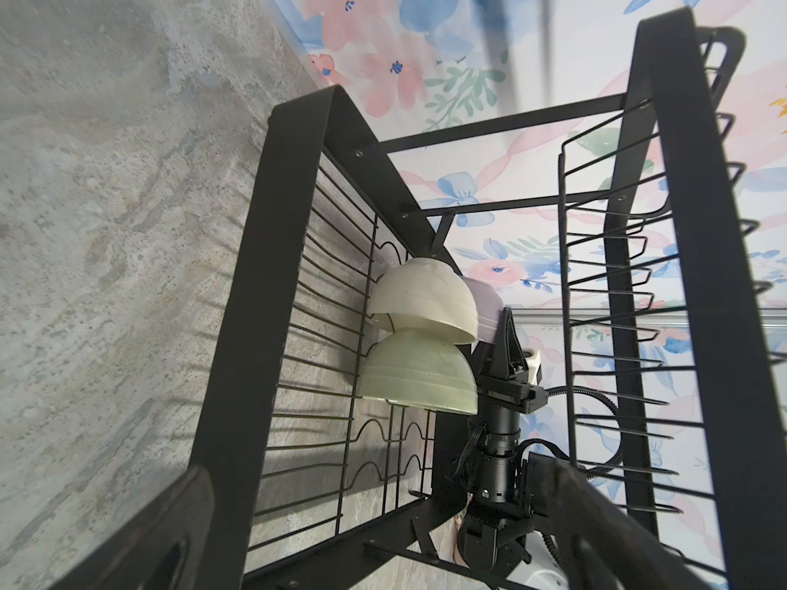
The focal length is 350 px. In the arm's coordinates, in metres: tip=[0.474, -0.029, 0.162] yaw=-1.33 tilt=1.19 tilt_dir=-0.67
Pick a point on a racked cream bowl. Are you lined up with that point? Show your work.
Racked cream bowl: pixel (423, 300)
Spot straight below the gripper: (97, 422)
Error right in the picture ≈ 0.195 m
Error up in the picture ≈ 0.061 m
Picture right, in the arm's axes = (cos(yaw), sin(yaw)) = (cos(-1.33), sin(-1.33)) = (0.238, -0.971)
Picture up, in the arm's axes = (-sin(yaw), cos(yaw)) = (0.971, 0.238)
Move = error right * picture right + error up * picture up = 0.195 * (0.238, -0.971) + 0.061 * (0.971, 0.238) = (0.106, -0.175) m
Target = tip + move = (0.474, -0.029) + (0.106, -0.175) = (0.580, -0.204) m
Distance to move = sqrt(0.106^2 + (-0.175)^2) = 0.205 m
Lined up (within 0.02 m)? 0.205 >= 0.02, so no
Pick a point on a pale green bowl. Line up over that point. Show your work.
Pale green bowl: pixel (417, 375)
Spot straight below the gripper: (97, 422)
Error right in the picture ≈ 0.183 m
Error up in the picture ≈ 0.004 m
Picture right, in the arm's axes = (cos(yaw), sin(yaw)) = (cos(-1.33), sin(-1.33)) = (0.238, -0.971)
Picture up, in the arm's axes = (-sin(yaw), cos(yaw)) = (0.971, 0.238)
Move = error right * picture right + error up * picture up = 0.183 * (0.238, -0.971) + 0.004 * (0.971, 0.238) = (0.047, -0.177) m
Target = tip + move = (0.474, -0.029) + (0.047, -0.177) = (0.521, -0.206) m
Distance to move = sqrt(0.047^2 + (-0.177)^2) = 0.183 m
Lined up already (within 0.02 m)? 0.183 >= 0.02, so no
